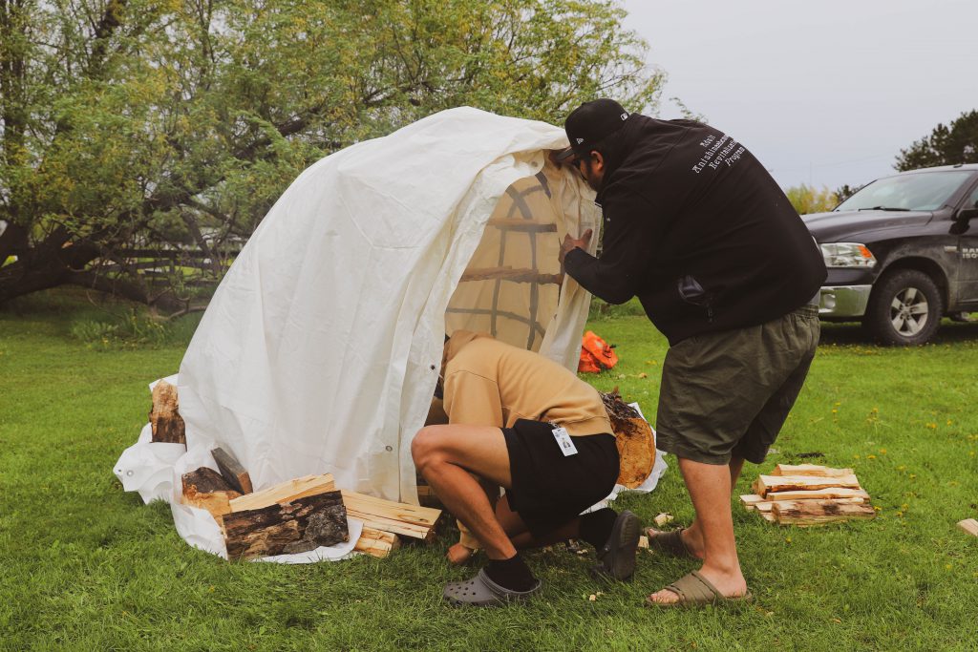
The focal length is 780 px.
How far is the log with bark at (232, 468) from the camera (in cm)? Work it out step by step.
Edges: (214, 448), (250, 493)
Real span ≈ 29.0 cm
Span in the image = √((250 − 214)² + (493 − 448)²) = 58 px
Depth = focal length × real span / span in the image = 780 × 29.0 / 58 = 390.0 cm
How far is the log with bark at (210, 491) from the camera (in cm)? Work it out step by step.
Edges: (181, 479), (230, 507)
Real span ≈ 27.3 cm
Span in the image = √((230 − 181)² + (507 − 479)²) = 56 px
Depth = focal length × real span / span in the image = 780 × 27.3 / 56 = 380.2 cm
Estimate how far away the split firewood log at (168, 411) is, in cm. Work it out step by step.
Edges: (161, 378), (170, 443)
Real span ≈ 38.0 cm
Span in the image = √((170 − 161)² + (443 − 378)²) = 66 px
Depth = focal length × real span / span in the image = 780 × 38.0 / 66 = 449.1 cm
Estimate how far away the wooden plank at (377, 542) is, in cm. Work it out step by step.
Edges: (359, 537), (399, 546)
Real span ≈ 18.3 cm
Span in the image = √((399 − 359)² + (546 − 537)²) = 41 px
Depth = focal length × real span / span in the image = 780 × 18.3 / 41 = 348.1 cm
